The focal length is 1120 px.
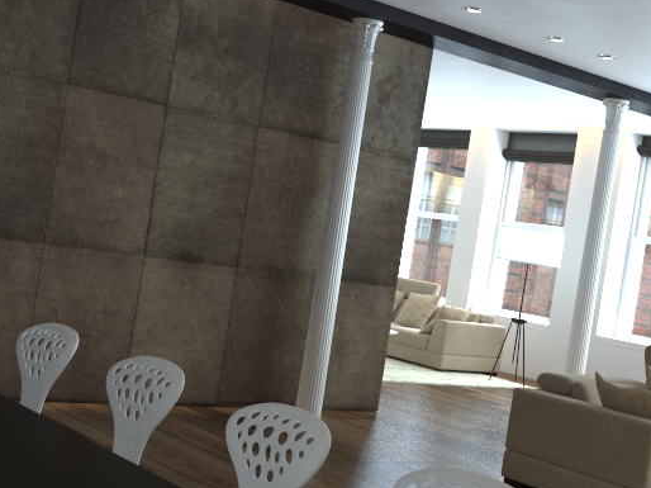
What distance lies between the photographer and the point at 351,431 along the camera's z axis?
7777mm

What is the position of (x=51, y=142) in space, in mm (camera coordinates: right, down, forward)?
(-1701, -628, 6959)

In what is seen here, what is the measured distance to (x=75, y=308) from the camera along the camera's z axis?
718cm

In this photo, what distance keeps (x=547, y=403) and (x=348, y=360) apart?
7.85 feet

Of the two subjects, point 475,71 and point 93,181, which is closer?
point 93,181

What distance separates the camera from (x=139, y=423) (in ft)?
11.5

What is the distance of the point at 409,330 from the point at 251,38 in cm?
594

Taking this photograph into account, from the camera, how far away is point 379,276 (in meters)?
8.75

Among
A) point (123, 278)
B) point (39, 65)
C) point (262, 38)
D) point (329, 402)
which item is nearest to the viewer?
point (39, 65)

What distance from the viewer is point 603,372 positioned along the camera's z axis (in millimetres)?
12551

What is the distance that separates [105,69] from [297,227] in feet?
6.17

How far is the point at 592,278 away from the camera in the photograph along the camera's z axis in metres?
9.92

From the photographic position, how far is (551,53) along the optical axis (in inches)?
348

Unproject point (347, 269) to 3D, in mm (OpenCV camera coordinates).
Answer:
(168, 193, 8551)

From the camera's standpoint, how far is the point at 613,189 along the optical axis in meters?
12.7

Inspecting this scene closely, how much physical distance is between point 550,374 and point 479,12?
8.43 feet

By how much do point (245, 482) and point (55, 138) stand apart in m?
4.40

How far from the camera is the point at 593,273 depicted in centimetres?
991

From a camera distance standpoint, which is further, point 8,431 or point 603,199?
point 603,199

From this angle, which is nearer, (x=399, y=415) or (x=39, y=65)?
(x=39, y=65)

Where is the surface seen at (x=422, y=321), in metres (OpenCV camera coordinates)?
(1.15, 0.92, 13.36)

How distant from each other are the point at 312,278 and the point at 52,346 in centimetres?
440

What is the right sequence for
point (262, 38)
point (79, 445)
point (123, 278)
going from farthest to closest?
point (262, 38) > point (123, 278) > point (79, 445)
